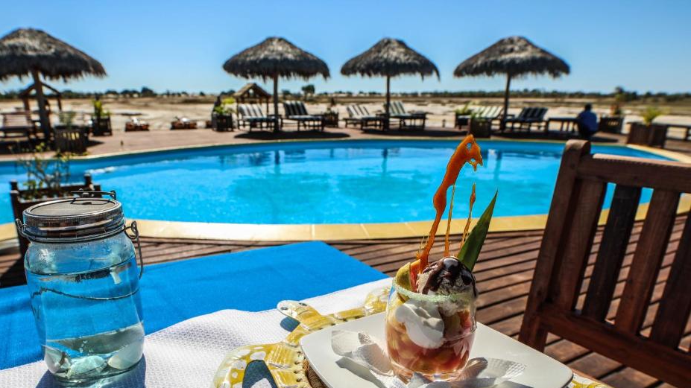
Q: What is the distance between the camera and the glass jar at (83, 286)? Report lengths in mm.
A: roughly 498 mm
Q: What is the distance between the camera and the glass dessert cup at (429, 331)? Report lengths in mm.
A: roughly 407 mm
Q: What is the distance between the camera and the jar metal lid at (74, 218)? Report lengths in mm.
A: roughly 446 mm
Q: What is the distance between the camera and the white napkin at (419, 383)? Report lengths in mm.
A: roughly 416 mm
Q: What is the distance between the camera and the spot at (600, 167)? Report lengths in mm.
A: roughly 665 mm
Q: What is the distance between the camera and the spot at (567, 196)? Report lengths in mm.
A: roughly 703 mm
